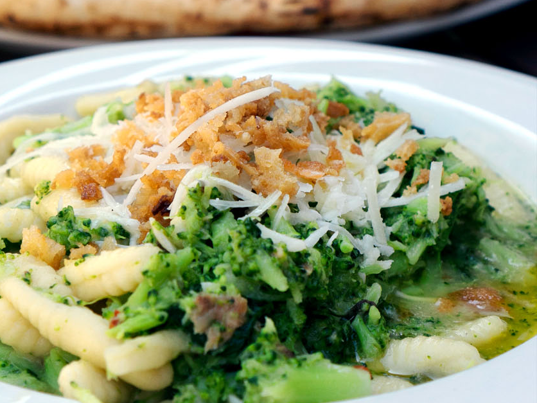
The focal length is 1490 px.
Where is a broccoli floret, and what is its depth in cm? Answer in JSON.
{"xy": [295, 375], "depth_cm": 39.3}
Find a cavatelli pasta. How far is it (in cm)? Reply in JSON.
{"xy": [49, 306], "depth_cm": 41.8}
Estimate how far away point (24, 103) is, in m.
0.570
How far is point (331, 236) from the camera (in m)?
0.443
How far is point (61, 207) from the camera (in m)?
0.456
